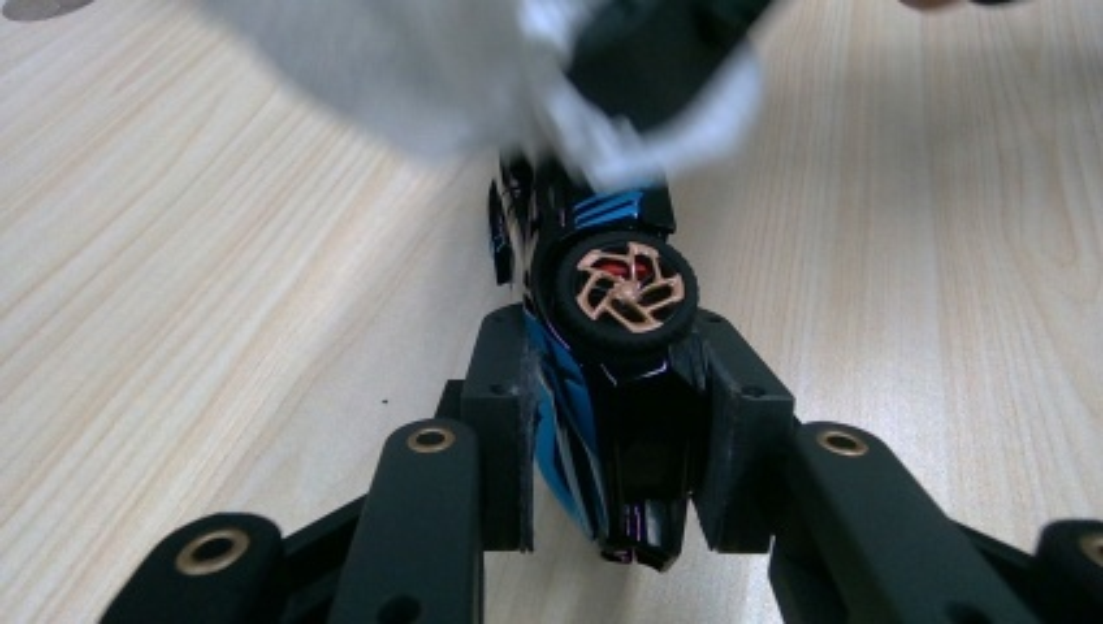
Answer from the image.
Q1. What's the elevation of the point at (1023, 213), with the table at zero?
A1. 0 mm

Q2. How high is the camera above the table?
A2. 136 mm

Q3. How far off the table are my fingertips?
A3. 39 mm

